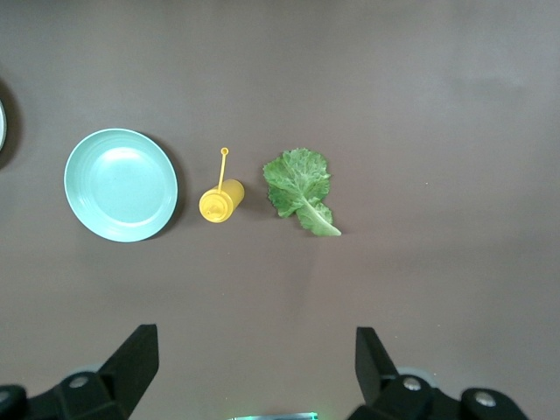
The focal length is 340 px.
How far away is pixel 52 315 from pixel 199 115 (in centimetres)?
49.0

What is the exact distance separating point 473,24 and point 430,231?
35.6 cm

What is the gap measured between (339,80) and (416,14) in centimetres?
16.0

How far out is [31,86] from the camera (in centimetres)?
58.0

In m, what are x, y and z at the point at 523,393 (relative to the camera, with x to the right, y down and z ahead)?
(0.494, 0.372, 0.687)

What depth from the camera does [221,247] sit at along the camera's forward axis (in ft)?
2.076

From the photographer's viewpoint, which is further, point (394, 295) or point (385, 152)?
point (394, 295)

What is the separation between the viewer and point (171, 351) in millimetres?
676

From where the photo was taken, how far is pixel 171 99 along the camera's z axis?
1.908 feet

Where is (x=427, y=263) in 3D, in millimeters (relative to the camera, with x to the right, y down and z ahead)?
(273, 99, 635)

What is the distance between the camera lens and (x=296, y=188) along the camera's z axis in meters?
0.589

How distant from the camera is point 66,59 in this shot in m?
0.570

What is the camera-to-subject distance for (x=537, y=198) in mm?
609

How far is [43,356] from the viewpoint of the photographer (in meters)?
0.680

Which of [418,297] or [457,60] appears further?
[418,297]

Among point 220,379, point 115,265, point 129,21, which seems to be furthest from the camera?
point 220,379

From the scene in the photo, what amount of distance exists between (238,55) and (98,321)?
569 mm
